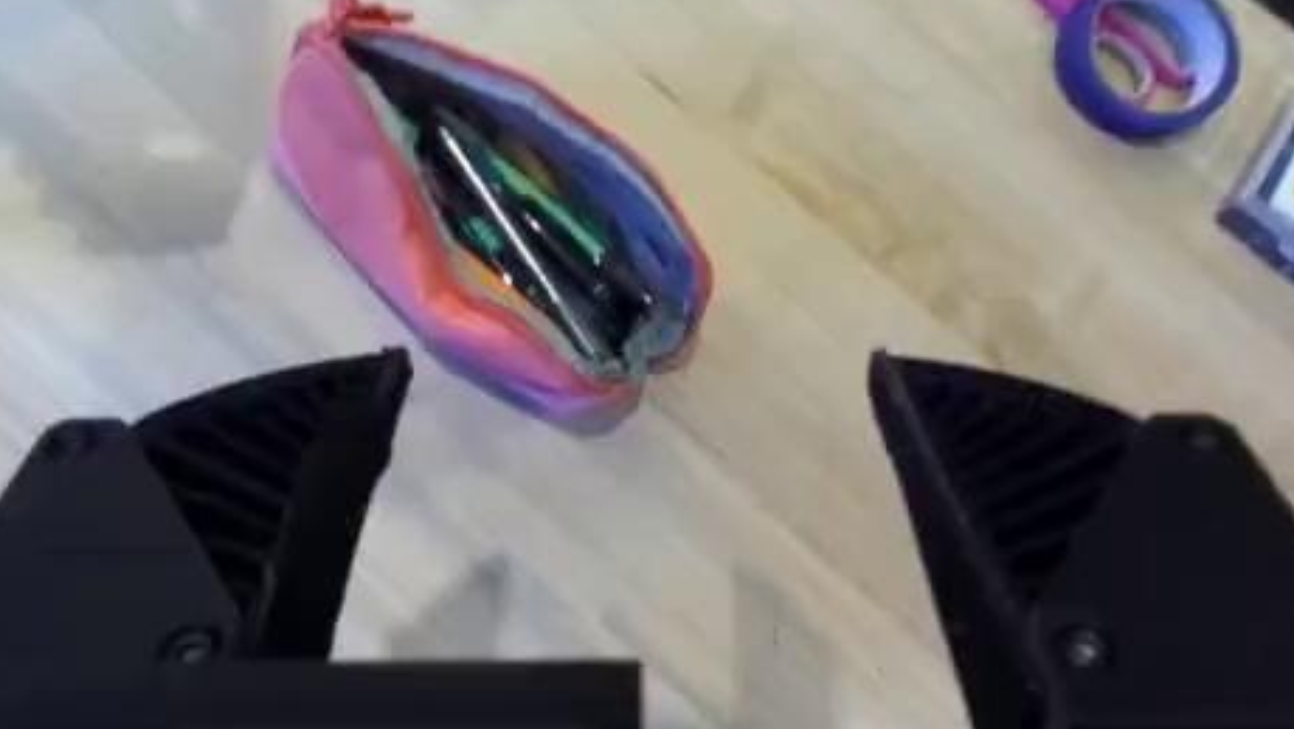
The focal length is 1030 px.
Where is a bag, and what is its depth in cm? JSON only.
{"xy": [499, 215], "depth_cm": 47.4}
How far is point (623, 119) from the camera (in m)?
0.543
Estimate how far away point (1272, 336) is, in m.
0.559
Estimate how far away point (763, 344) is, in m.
0.514
